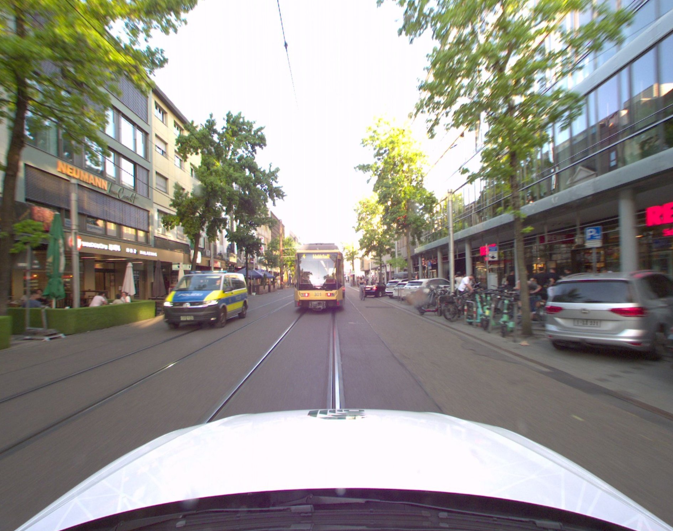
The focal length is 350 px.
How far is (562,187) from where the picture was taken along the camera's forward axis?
13.8 metres

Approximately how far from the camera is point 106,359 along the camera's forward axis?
714 centimetres

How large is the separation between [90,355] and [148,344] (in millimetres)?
1498

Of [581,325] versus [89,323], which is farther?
[89,323]

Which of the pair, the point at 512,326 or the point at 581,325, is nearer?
the point at 581,325

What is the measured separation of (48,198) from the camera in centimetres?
1665

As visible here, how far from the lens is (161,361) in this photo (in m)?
6.86

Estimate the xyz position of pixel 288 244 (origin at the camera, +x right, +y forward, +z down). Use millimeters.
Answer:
(-9943, 71313, -4169)

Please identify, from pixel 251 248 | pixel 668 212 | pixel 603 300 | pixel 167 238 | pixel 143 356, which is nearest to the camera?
pixel 603 300

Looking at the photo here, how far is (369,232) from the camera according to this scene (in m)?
38.5

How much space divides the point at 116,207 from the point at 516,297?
23.2m

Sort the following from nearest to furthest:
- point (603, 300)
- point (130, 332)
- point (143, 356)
1. point (603, 300)
2. point (143, 356)
3. point (130, 332)

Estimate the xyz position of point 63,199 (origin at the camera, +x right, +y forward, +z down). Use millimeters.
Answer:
(-14096, 17754, -3361)

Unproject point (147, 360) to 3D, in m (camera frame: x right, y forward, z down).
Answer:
(-3.88, 6.96, 1.93)

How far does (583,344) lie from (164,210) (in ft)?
98.5

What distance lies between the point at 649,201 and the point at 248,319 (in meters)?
15.5

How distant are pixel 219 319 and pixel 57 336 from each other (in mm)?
4743

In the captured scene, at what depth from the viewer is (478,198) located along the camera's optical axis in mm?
24499

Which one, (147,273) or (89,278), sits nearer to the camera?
(89,278)

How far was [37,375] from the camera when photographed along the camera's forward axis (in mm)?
5939

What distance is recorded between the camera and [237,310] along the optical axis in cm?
1368

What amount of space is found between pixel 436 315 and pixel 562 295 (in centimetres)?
797

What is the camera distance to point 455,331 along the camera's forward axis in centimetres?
1063
